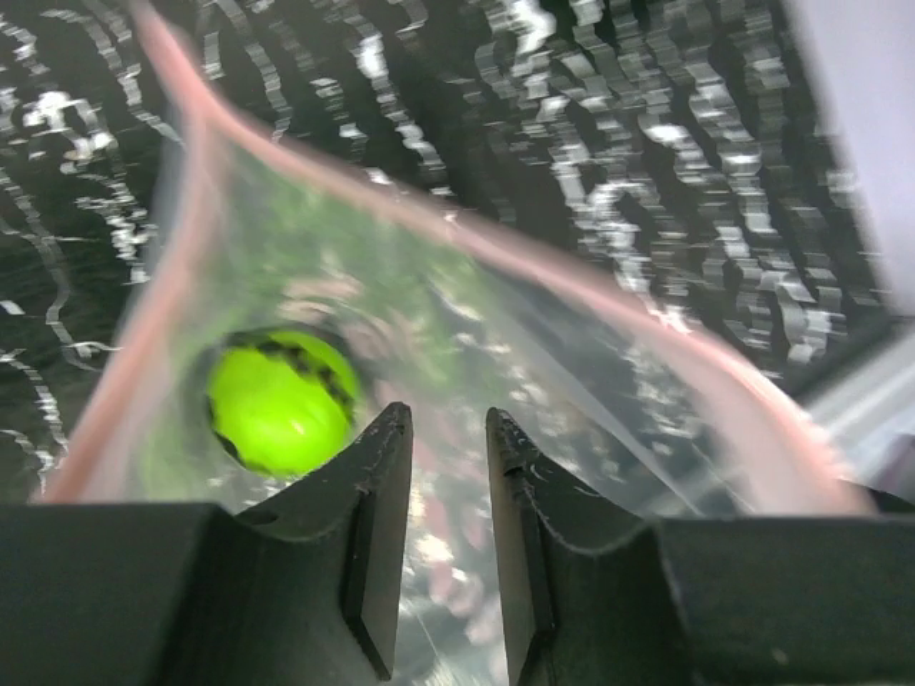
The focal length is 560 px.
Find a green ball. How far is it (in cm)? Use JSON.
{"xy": [280, 389], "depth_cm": 29.4}
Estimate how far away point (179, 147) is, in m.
0.339
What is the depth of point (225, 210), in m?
0.348
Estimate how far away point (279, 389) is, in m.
0.293
